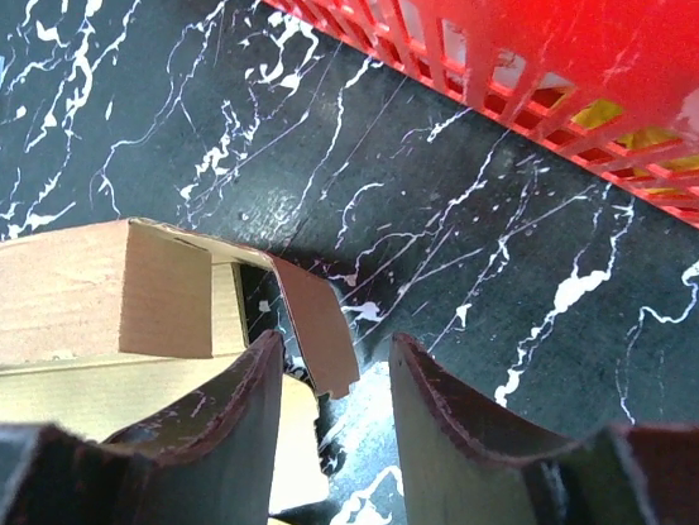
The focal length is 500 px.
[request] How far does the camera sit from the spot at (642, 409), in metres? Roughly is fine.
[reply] 0.23 metres
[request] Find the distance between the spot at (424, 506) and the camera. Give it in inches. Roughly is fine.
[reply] 3 inches
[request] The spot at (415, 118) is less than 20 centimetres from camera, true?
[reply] no
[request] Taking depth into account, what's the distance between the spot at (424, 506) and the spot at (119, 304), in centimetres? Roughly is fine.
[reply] 13 centimetres
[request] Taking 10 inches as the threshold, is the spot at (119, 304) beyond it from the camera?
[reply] no
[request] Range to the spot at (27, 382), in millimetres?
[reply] 291 millimetres
